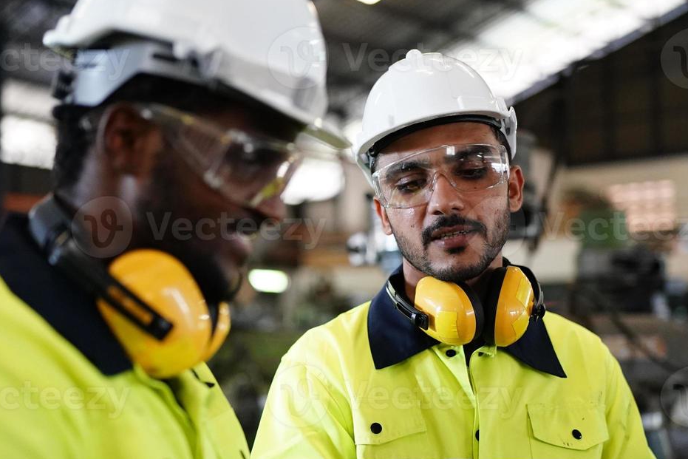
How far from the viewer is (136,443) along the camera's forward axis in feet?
3.61

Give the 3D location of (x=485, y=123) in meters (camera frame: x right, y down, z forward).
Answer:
(0.41, -0.31, 2.27)

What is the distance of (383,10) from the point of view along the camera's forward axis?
1570cm

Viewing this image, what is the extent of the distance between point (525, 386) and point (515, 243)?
260 cm

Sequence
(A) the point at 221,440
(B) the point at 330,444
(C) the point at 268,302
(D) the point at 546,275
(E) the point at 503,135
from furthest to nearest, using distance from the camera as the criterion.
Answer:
1. (D) the point at 546,275
2. (C) the point at 268,302
3. (E) the point at 503,135
4. (B) the point at 330,444
5. (A) the point at 221,440

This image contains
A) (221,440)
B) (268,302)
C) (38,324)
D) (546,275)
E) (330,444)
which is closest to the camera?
(38,324)

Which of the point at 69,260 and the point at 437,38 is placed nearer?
the point at 69,260

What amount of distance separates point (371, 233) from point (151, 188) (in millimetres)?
3574

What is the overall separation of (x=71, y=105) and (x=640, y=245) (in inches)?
243

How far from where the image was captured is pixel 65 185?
127 centimetres

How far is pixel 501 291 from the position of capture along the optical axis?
203 centimetres

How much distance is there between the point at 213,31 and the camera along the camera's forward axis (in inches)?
51.4

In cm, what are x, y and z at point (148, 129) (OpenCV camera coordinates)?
(-30, -15, 123)

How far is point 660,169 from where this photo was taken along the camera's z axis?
20.9m

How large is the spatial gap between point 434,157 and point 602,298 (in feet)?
12.1

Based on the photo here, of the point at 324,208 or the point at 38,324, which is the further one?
the point at 324,208

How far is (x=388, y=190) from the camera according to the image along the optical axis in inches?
88.9

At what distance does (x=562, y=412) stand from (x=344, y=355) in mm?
586

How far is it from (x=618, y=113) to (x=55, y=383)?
22.4m

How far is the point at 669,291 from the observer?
6.73 meters

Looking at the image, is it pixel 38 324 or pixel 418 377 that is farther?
pixel 418 377

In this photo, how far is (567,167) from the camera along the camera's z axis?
891 inches

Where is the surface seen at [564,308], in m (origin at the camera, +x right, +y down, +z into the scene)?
(1.70, 0.61, 6.02)
